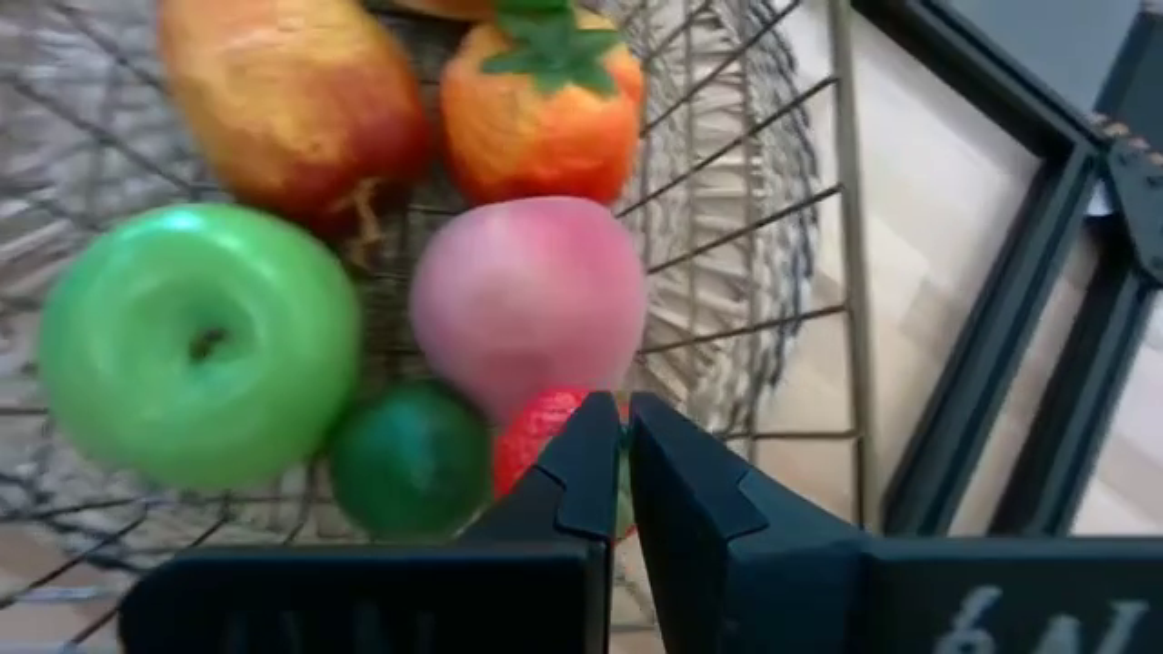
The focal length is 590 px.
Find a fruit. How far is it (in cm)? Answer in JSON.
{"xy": [200, 324], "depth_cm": 14.3}
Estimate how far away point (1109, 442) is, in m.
0.269
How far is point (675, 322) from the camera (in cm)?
24.9
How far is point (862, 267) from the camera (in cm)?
28.0
